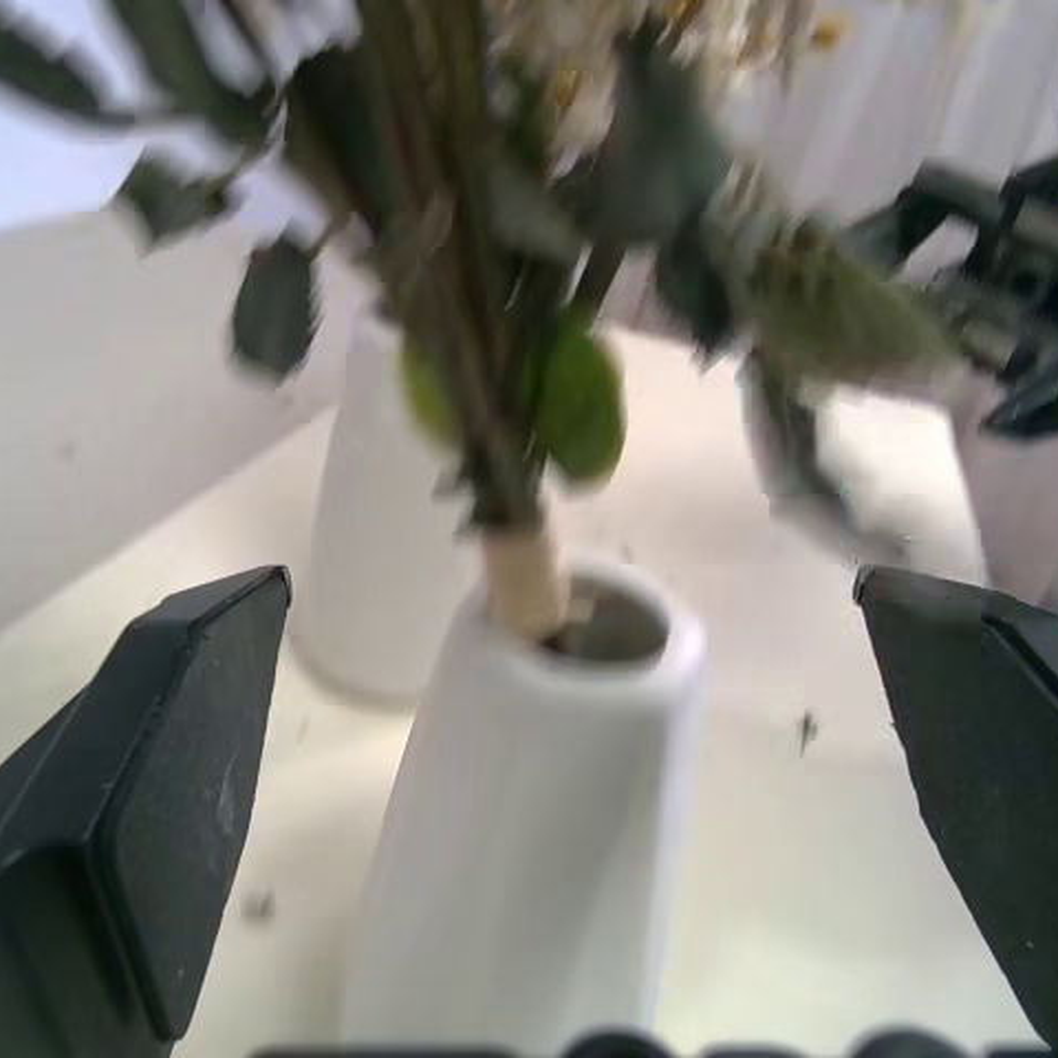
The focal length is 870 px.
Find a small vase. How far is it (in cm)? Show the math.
Position in the image: (519, 891)
Edge pixels: (396, 789), (678, 835)
Size in the image = √((678 − 396)² + (835 − 789)²) = 286 px
Physical size ≈ 5.2 cm
Distance from the camera = focal length × physical size ÷ size in the image = 870 × 5.2 ÷ 286 = 15.8 cm
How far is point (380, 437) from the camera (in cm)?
27.3
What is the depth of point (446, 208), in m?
0.09
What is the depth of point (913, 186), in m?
0.28
